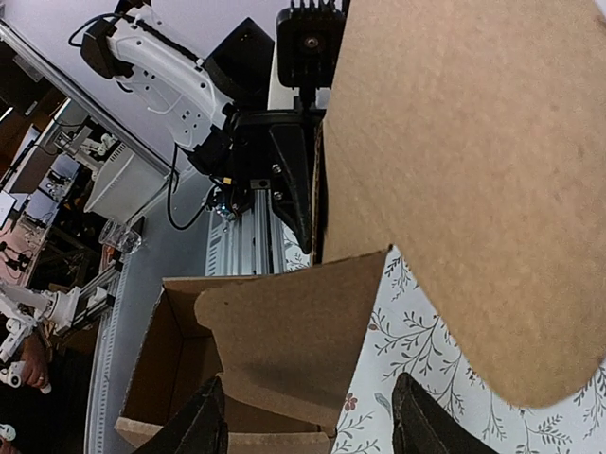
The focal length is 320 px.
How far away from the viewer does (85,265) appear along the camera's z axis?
2989mm

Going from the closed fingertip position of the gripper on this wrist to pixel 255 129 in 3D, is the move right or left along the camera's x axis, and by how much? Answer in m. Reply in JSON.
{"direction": "left", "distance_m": 0.033}

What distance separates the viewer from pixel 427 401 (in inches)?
2.82

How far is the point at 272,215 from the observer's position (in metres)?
0.540

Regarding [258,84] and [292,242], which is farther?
[292,242]

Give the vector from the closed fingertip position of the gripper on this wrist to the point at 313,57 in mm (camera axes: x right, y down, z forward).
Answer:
(4, -145, 68)

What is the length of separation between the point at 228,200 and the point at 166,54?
345 millimetres

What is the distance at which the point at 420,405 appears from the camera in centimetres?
7.0

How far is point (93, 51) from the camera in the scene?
296mm

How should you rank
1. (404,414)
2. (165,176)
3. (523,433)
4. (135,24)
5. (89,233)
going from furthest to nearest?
(89,233) > (165,176) > (135,24) > (523,433) > (404,414)

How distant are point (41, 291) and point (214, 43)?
94.4 centimetres

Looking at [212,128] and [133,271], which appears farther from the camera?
[133,271]

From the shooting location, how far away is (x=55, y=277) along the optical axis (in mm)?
2678

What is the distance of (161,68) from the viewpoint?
0.303 m

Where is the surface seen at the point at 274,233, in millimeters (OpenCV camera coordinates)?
(-48, 13, 513)

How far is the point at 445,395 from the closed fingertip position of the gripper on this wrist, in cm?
23.3

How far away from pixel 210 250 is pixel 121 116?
471mm

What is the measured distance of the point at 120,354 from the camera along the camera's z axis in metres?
0.592

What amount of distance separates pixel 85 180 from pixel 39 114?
1.247 metres

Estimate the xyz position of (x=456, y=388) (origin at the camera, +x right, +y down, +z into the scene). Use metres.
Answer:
(0.142, 0.152, 0.252)

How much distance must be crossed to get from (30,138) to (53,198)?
2.582ft

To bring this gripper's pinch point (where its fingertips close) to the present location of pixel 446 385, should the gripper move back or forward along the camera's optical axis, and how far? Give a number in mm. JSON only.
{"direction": "forward", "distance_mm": 165}

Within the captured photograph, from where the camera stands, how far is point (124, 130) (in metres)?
0.741

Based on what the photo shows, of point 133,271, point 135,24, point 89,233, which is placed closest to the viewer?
point 135,24

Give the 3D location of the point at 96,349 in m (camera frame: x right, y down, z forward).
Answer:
(-0.539, 0.322, 0.674)

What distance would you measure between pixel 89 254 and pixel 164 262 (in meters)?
3.305

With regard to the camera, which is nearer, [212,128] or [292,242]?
[292,242]
